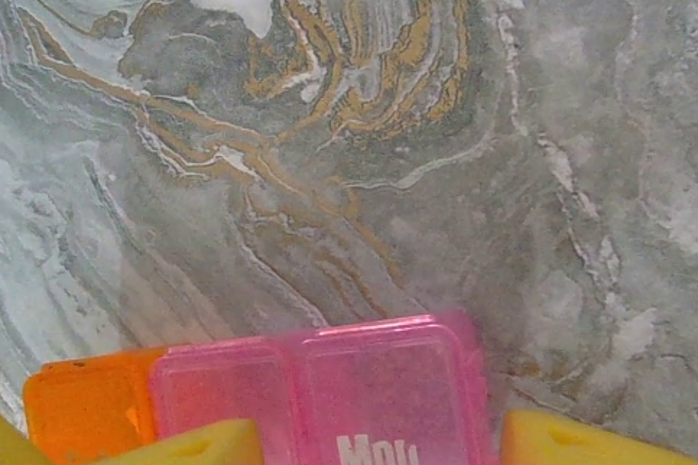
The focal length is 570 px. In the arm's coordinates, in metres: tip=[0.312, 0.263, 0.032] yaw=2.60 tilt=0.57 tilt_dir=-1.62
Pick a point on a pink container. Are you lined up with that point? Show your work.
Pink container: pixel (369, 410)
Going straight down, the gripper lands at: (379, 440)
Gap right in the image ≈ 0.000 m
Gap up in the image ≈ 0.007 m
Image right, in the arm's axes = (cos(yaw), sin(yaw)) = (cos(2.60), sin(2.60)) = (-0.857, 0.516)
Image up, in the arm's axes = (-sin(yaw), cos(yaw)) = (-0.516, -0.857)
Move = gap right * image right + gap up * image up = 0.000 * (-0.857, 0.516) + 0.007 * (-0.516, -0.857) = (-0.004, -0.006) m
New position = tip + move = (0.312, 0.263) + (-0.004, -0.006) = (0.308, 0.257) m
Distance to move = sqrt((-0.004)^2 + (-0.006)^2) = 0.007 m
Lined up (within 0.02 m)? 0.007 < 0.02, so yes
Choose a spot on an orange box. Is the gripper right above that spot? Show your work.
Orange box: pixel (87, 406)
Going straight down, the gripper lands at: (379, 440)
Gap right in the image ≈ -0.053 m
Gap up in the image ≈ 0.004 m
Image right, in the arm's axes = (cos(yaw), sin(yaw)) = (cos(2.60), sin(2.60)) = (-0.857, 0.516)
Image up, in the arm's axes = (-sin(yaw), cos(yaw)) = (-0.516, -0.857)
Move = gap right * image right + gap up * image up = -0.053 * (-0.857, 0.516) + 0.004 * (-0.516, -0.857) = (0.043, -0.031) m
New position = tip + move = (0.312, 0.263) + (0.043, -0.031) = (0.355, 0.232) m
Distance to move = sqrt(0.043^2 + (-0.031)^2) = 0.053 m
Lined up (within 0.02 m)? 0.053 >= 0.02, so no
